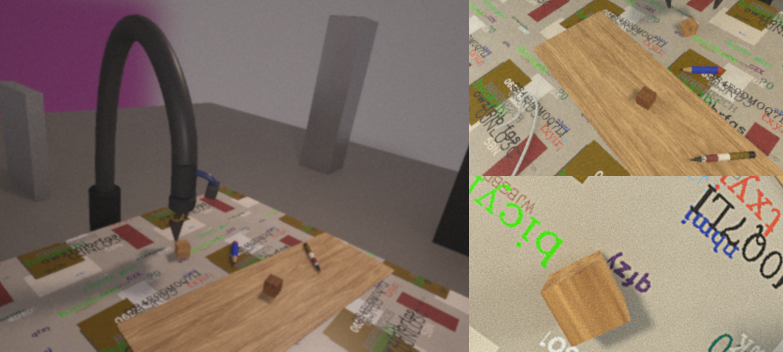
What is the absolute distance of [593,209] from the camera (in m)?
0.158

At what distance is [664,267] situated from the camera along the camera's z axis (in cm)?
16.9

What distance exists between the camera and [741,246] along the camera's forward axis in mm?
170

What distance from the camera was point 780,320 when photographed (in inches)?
7.26

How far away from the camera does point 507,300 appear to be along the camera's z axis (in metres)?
0.164

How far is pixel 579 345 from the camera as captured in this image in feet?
0.573
